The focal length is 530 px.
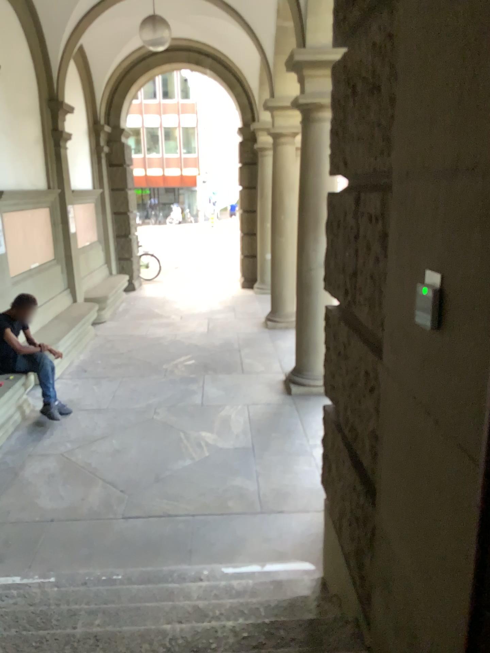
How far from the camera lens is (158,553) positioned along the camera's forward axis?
10.8 feet

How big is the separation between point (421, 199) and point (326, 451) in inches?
65.4

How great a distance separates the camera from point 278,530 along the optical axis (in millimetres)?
3566

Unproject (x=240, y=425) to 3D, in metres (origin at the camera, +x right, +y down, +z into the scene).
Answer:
(-0.04, 0.99, 4.98)

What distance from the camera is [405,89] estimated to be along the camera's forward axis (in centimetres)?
125

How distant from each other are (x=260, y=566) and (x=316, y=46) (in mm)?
2648

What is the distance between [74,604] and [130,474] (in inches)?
74.7

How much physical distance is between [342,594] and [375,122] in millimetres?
1861

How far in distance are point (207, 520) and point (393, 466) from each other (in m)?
2.57

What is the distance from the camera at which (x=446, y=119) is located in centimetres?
103

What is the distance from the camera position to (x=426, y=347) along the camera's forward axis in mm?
1172

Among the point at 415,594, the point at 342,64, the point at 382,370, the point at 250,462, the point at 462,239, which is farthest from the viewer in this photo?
the point at 250,462

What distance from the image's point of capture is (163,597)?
2.50 m

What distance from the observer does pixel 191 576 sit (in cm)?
286

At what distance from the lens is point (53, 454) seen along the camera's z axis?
456cm

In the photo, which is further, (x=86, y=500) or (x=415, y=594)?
(x=86, y=500)

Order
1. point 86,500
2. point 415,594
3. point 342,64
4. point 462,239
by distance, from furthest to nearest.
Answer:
point 86,500, point 342,64, point 415,594, point 462,239

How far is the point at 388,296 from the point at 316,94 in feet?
3.81

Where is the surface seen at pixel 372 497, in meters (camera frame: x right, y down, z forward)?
(0.41, 0.57, 1.72)

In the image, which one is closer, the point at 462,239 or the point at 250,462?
the point at 462,239

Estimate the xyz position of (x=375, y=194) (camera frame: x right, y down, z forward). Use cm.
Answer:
(40, -39, 165)

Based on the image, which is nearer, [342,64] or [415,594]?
[415,594]

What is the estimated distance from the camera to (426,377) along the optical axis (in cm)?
118
